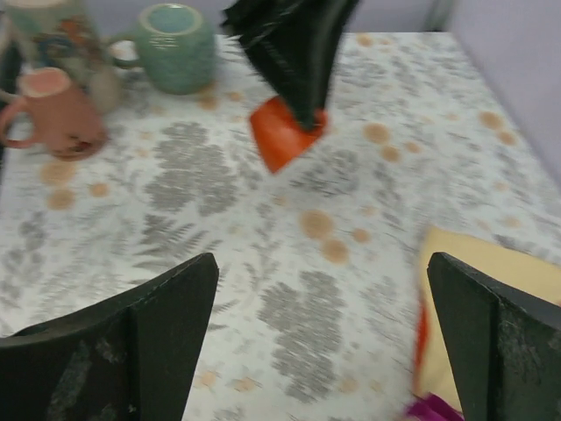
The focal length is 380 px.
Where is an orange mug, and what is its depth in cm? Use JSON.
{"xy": [59, 107], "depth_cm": 39.0}
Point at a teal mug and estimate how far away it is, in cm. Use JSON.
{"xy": [172, 34], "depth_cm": 46.2}
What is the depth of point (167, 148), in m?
0.475
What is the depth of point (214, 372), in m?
0.346
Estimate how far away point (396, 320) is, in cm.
39.9
